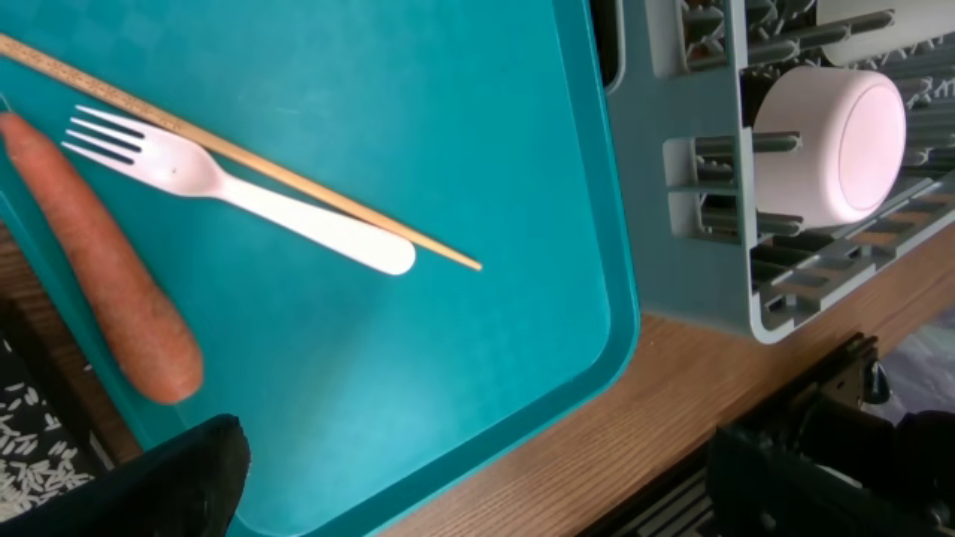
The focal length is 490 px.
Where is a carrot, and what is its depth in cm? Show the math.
Location: (151, 340)
Edge pixels: (41, 133), (181, 399)
Size in the image = sqrt((181 - 41)^2 + (399 - 133)^2) = 301 px
Physical size ≈ 12.1 cm
Distance = focal length * physical size / size in the image = 490 * 12.1 / 301 = 19.7 cm
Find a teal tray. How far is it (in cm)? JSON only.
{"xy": [423, 102], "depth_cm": 26.6}
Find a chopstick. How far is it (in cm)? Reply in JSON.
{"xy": [24, 54], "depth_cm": 18.5}
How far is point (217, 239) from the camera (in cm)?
23.1
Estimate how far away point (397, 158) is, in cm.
26.5
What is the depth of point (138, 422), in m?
0.22
